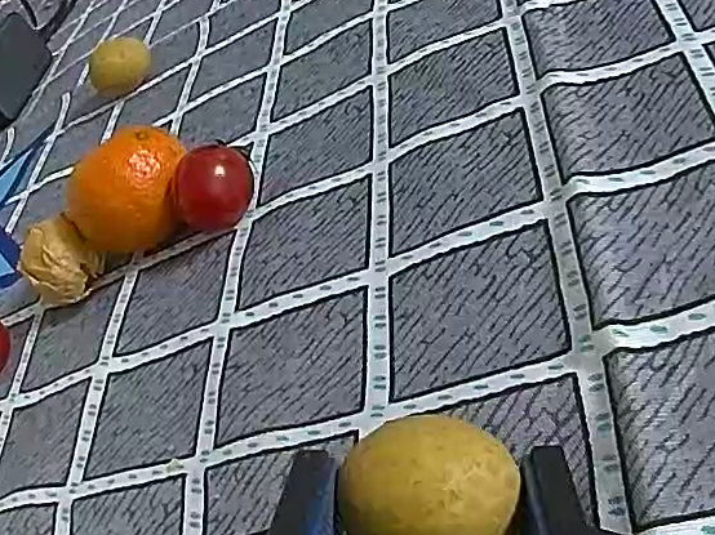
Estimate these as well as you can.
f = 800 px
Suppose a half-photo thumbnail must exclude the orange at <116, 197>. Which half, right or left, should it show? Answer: right
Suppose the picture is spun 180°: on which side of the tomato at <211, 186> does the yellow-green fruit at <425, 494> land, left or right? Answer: left
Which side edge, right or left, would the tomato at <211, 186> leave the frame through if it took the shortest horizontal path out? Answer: left
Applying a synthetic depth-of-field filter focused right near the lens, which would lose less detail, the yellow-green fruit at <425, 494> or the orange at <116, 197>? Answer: the yellow-green fruit
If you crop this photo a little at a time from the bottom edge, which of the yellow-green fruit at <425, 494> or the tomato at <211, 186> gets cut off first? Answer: the yellow-green fruit
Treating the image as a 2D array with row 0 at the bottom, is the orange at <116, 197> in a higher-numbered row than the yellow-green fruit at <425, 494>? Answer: yes
